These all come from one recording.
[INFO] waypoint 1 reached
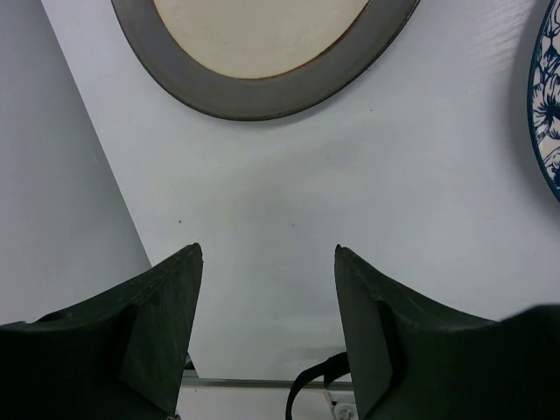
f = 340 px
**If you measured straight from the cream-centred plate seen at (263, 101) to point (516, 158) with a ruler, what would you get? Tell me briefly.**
They're about 15.2 centimetres apart.

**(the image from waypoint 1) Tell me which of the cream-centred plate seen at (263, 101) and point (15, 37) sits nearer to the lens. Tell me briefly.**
That's the cream-centred plate seen at (263, 101).

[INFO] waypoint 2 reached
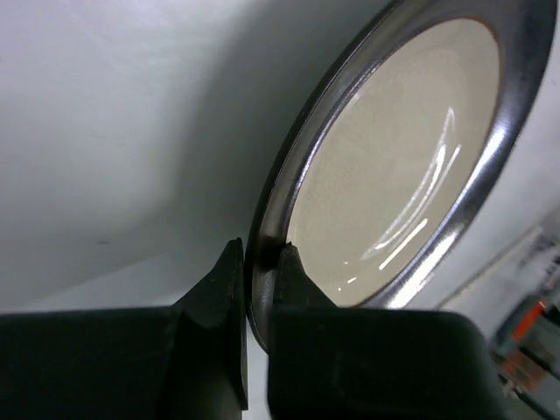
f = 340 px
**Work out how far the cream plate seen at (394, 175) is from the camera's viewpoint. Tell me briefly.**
Estimated at 18.9 centimetres.

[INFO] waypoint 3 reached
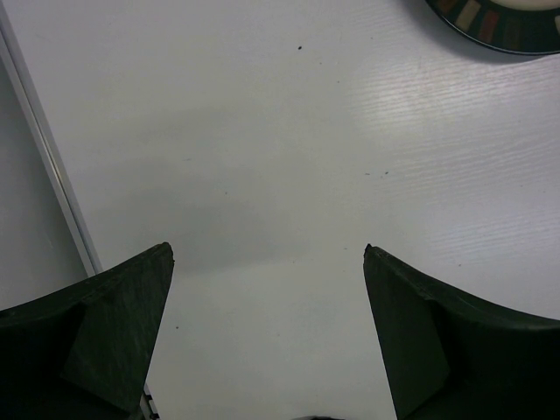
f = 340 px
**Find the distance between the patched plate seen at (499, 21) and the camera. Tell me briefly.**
Roughly 25.9 centimetres from the viewpoint.

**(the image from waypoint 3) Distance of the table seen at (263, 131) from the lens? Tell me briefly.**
Estimated at 31.2 centimetres.

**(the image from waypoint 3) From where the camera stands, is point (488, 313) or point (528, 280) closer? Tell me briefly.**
Closer: point (488, 313)

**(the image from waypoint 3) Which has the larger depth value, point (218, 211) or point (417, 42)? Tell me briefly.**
That's point (218, 211).

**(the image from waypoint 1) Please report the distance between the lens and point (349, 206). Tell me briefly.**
About 24.0 centimetres from the camera.

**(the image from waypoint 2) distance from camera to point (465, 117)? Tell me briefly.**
Close to 19.5 centimetres.

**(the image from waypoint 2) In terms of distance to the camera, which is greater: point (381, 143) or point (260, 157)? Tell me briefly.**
Point (381, 143) sits farther back.

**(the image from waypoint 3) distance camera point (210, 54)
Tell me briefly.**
It's 29.8 centimetres away.

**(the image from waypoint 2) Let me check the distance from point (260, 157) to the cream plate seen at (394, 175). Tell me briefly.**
Somewhere around 8.4 centimetres.

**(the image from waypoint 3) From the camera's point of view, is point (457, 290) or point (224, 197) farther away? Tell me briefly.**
Point (224, 197) is the farther one.

